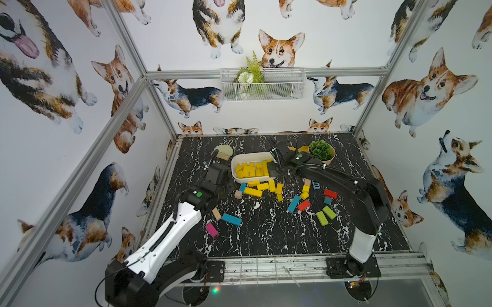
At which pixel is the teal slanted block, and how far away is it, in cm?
(293, 203), 92.9 cm
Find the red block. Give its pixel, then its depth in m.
(302, 206), 0.925 m
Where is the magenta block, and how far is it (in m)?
(209, 227), 0.861 m
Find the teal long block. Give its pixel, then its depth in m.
(233, 219), 0.880 m
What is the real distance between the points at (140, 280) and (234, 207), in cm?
55.8
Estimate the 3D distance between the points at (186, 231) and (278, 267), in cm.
45.9
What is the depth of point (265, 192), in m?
0.981
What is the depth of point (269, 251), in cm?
80.3
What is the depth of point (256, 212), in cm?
91.3
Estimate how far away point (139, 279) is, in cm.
38.2
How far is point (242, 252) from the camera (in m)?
0.802
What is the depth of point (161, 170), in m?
1.105
